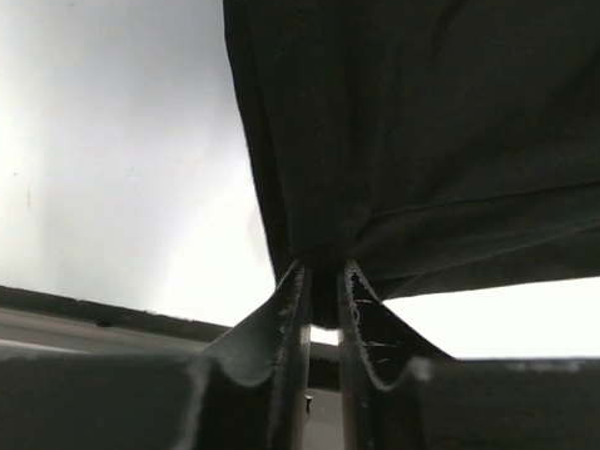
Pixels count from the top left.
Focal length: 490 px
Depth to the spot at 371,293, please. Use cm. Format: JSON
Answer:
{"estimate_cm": 11.6}
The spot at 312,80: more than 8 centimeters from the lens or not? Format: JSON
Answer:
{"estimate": true}
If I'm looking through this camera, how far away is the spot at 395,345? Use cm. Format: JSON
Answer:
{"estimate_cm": 8.4}
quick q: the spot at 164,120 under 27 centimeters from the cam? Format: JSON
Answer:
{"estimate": true}
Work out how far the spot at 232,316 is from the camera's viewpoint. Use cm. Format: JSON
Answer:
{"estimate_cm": 26.3}
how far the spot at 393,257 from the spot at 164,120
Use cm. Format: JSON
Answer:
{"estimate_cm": 11.9}
